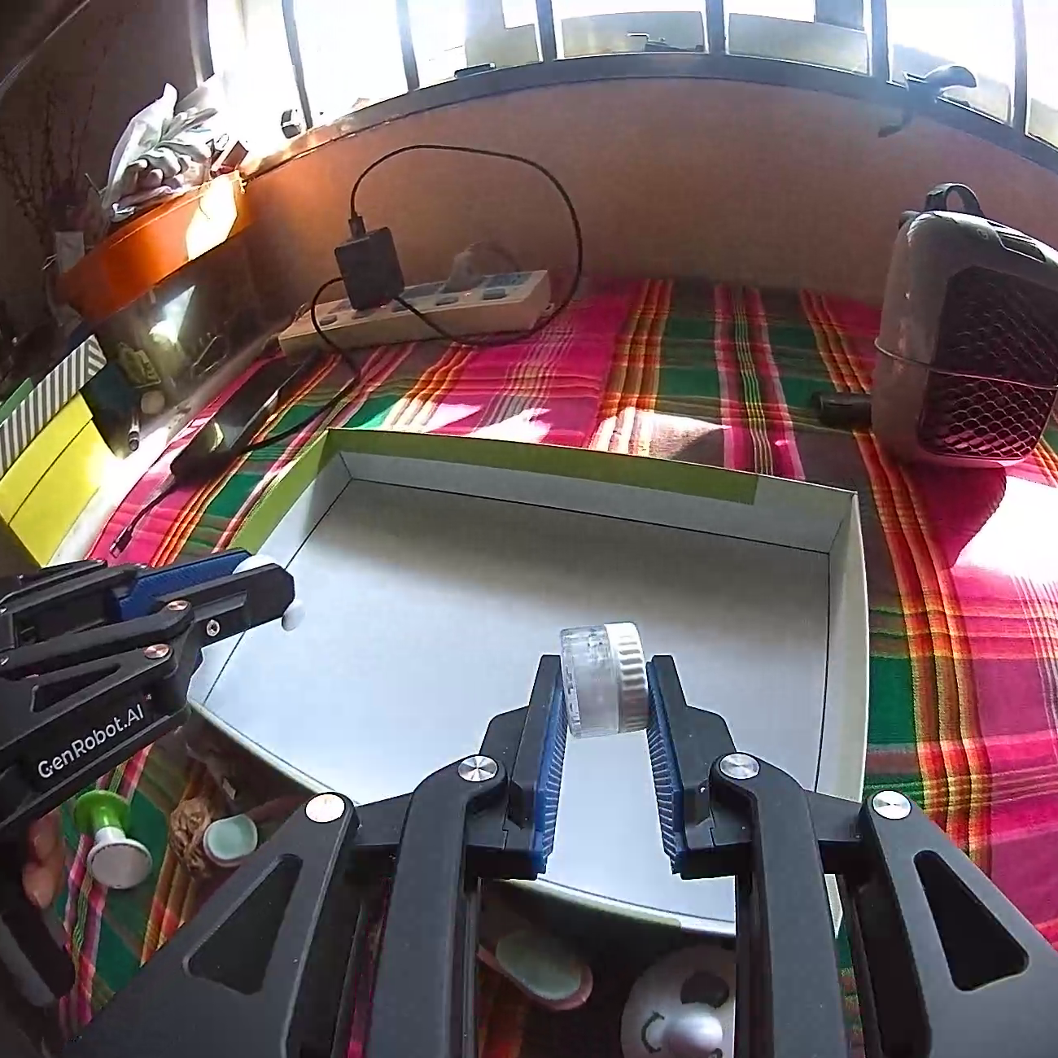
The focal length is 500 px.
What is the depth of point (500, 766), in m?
0.076
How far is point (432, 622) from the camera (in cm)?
18.3
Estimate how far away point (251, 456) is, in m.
0.280
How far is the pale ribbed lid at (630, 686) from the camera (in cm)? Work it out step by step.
Real size ≈ 2.4 cm
Endpoints: (622, 623), (636, 729)
Size in the image = √((636 - 622)² + (729 - 623)²) = 107 px
Distance from the camera = focal length · real size / size in the image = 500 · 2.4 / 107 = 11.2 cm
